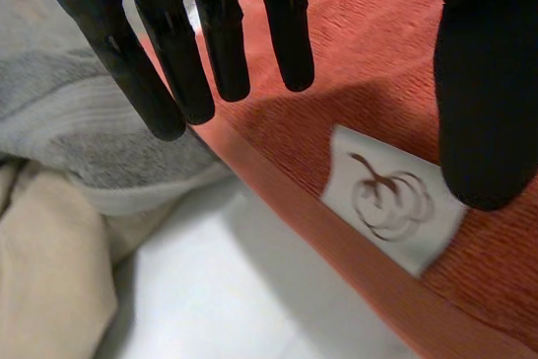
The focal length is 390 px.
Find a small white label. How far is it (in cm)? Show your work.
Location: (386, 191)
Edge pixels: (356, 229), (415, 157)
Apparent span = √((415 − 356)² + (229 − 157)²) = 93 px
Real span ≈ 3.2 cm
Distance from the camera = focal length × real span / apparent span = 390 × 3.2 / 93 = 13.4 cm
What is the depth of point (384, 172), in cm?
13.0
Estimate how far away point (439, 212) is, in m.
0.117
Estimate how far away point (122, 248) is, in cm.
23.5
